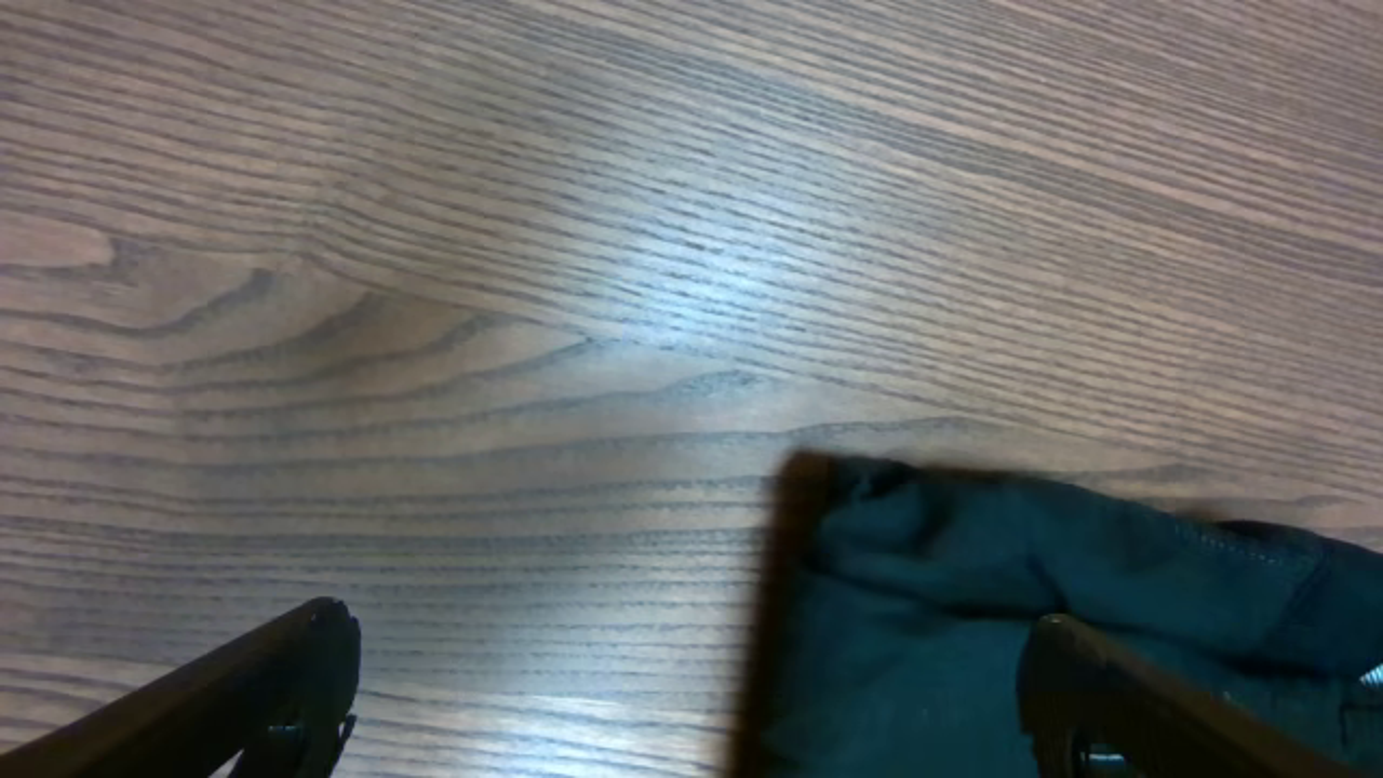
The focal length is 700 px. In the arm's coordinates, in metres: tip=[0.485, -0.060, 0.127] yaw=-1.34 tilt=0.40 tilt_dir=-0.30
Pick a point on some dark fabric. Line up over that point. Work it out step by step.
Dark fabric: at (947, 554)
Spot straight below the gripper: (604, 449)
Error right in the image: about 0.109 m
Error up in the image: about -0.034 m
Image right, in the arm's axes = (cos(yaw), sin(yaw)) = (cos(-1.34), sin(-1.34)) = (0.229, -0.973)
Image up, in the arm's axes = (-sin(yaw), cos(yaw)) = (0.973, 0.229)
Move = error right * image right + error up * image up = 0.109 * (0.229, -0.973) + (-0.034) * (0.973, 0.229) = (-0.008, -0.114) m
Target = tip + move = (0.485, -0.060) + (-0.008, -0.114) = (0.477, -0.174) m
Distance to move = sqrt((-0.008)^2 + (-0.114)^2) = 0.114 m
Lined up to begin with (within 0.02 m)? 0.114 >= 0.02, so no
